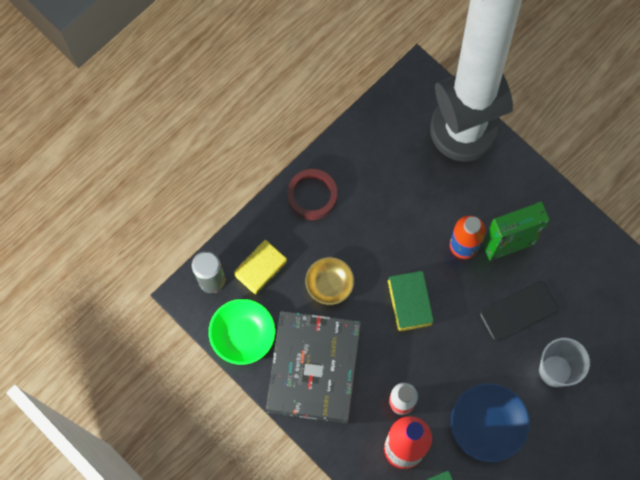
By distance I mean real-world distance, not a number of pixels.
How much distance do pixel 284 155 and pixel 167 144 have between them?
32.9 cm

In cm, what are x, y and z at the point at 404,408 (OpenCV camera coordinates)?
(15.8, 31.5, 236.1)

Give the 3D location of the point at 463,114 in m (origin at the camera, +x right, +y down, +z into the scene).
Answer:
(0.269, -0.236, 2.369)

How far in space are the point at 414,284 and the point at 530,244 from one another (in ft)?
0.815

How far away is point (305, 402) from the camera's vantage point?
94.18 inches

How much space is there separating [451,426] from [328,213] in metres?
0.491

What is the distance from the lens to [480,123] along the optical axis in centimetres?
240.4

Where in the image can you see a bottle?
[403, 398]

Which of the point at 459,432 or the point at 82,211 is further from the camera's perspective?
the point at 82,211

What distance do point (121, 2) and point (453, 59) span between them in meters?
0.946

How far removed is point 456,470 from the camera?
2.410 metres

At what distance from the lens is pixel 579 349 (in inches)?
93.58

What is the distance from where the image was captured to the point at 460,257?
99.12 inches

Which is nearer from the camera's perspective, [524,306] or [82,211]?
[524,306]

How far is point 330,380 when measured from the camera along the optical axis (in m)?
2.403

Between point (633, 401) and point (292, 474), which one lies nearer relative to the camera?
point (633, 401)

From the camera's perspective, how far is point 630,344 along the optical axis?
2472 mm

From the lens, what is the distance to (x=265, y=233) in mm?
2535
